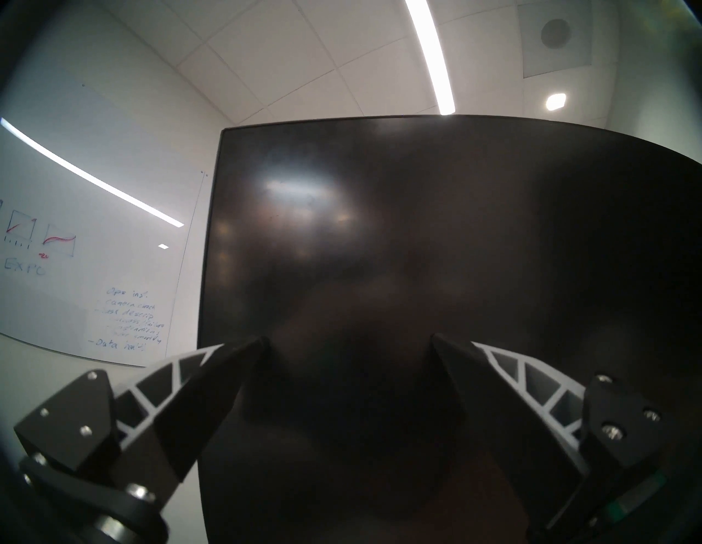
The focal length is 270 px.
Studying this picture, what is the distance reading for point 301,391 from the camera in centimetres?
11.5

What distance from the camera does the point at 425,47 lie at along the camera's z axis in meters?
1.403

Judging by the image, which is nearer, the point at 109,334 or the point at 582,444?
the point at 582,444

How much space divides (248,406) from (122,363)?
1347 mm

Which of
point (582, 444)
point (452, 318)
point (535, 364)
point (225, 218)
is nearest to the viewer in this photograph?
point (582, 444)

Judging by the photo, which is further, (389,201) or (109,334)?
(109,334)

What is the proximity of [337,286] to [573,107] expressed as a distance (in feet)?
9.253

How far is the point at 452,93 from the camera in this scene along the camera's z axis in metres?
1.803

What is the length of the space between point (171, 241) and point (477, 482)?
5.416ft

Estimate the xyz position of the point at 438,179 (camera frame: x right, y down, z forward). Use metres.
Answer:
(0.046, -0.047, 0.134)

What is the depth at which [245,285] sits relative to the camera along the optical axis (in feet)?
0.412

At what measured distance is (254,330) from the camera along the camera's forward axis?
120 millimetres

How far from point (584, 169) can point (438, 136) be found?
0.086 m

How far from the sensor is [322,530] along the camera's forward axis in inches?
3.99

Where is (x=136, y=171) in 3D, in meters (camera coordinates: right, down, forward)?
(-1.114, -0.516, 1.230)

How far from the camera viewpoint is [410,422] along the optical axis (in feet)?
0.365

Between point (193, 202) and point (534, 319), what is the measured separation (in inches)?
71.53

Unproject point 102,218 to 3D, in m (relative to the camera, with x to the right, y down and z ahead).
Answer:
(-1.133, -0.238, 1.046)

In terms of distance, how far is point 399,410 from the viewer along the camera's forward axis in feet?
0.369

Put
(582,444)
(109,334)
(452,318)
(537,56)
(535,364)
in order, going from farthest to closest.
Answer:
(537,56) → (109,334) → (452,318) → (535,364) → (582,444)

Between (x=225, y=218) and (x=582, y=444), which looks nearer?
(x=582, y=444)

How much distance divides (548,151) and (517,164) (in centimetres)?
2.4

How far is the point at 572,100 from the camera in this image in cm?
171.9
